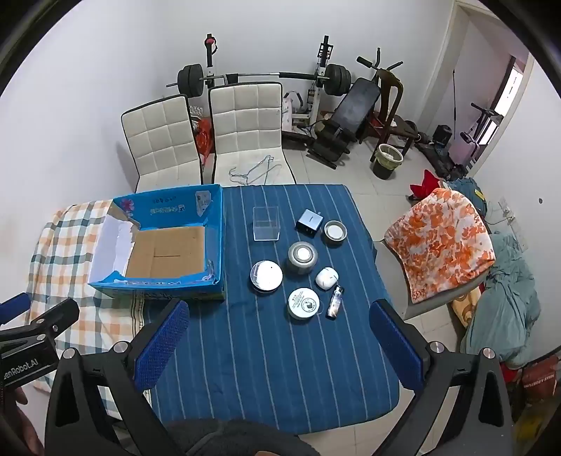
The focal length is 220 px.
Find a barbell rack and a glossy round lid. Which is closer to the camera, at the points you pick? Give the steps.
Barbell rack: at (298, 75), depth ≈ 149.3 cm
Glossy round lid: at (266, 275), depth ≈ 48.9 cm
Comparison: 48.9 < 149.3
Closer to the camera: glossy round lid
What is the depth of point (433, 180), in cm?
139.3
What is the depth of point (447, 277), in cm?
60.1
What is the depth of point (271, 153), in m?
1.204
